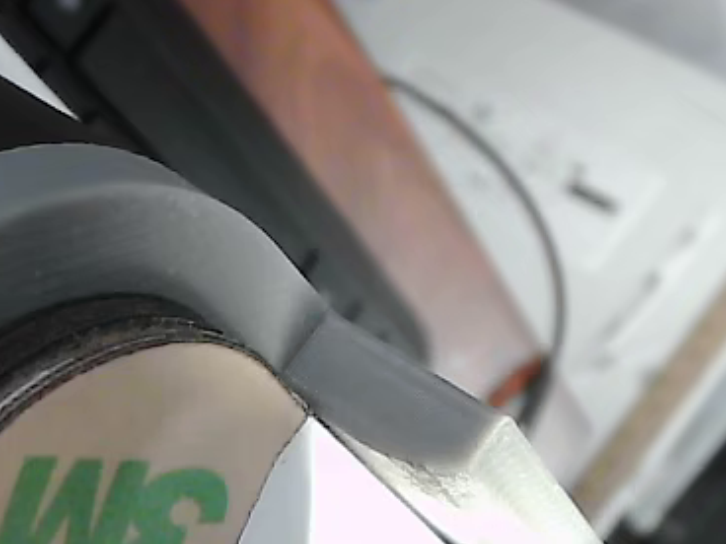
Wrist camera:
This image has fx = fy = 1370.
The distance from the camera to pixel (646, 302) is 1500 mm.
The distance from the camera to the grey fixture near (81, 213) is 99 mm.
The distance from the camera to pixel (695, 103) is 1640 mm.
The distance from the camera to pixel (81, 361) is 96 mm.
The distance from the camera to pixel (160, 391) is 102 mm.
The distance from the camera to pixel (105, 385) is 98 mm.
